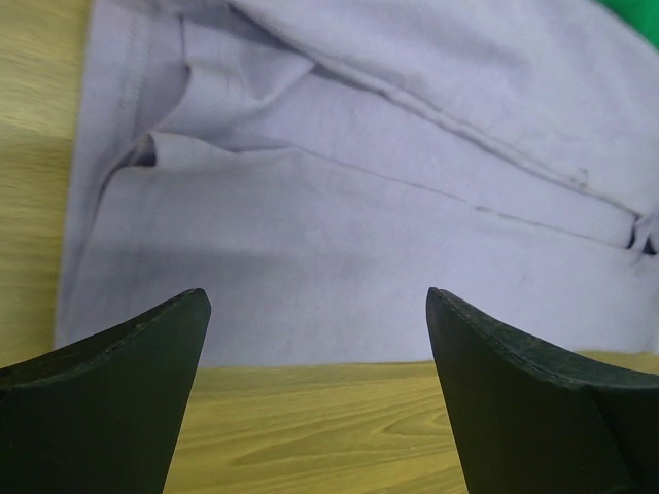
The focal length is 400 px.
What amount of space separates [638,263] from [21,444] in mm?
462

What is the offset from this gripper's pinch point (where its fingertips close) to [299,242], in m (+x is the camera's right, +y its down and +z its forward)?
(-0.010, -0.021, 0.048)

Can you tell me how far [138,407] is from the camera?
3.79 inches

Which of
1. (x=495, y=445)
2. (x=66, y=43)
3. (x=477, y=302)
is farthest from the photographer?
(x=477, y=302)

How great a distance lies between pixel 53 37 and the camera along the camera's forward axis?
0.136m

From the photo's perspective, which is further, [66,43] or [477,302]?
[477,302]

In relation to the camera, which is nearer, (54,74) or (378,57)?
(54,74)

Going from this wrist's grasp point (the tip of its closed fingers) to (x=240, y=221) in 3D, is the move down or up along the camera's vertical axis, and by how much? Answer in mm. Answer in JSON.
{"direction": "up", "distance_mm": 30}

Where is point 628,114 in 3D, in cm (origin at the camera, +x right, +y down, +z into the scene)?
(23.4, -10.9, 31.5)

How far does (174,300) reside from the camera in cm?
12.8

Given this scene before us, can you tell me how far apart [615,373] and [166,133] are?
0.528 ft

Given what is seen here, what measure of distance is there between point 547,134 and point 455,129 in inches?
3.39

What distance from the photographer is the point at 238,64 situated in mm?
166

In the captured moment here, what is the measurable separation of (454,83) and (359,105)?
0.058 m

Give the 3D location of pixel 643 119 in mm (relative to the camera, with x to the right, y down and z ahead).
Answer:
(254, -109, 326)

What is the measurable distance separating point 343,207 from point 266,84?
0.225ft

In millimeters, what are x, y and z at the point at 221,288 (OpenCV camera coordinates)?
(-50, 16, 183)

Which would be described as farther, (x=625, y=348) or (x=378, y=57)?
(x=625, y=348)

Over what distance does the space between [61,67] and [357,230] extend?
0.141m

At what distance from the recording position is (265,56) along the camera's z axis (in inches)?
6.69

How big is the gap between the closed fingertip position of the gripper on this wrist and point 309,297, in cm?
5.9

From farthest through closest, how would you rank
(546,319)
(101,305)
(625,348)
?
(625,348) → (546,319) → (101,305)

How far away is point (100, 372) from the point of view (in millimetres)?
81

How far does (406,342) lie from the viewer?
248 millimetres

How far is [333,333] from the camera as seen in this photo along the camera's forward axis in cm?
22.0

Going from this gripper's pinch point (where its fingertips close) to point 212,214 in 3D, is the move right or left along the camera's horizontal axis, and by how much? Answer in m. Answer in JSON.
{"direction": "left", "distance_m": 0.046}

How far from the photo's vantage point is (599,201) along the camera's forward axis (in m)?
0.321
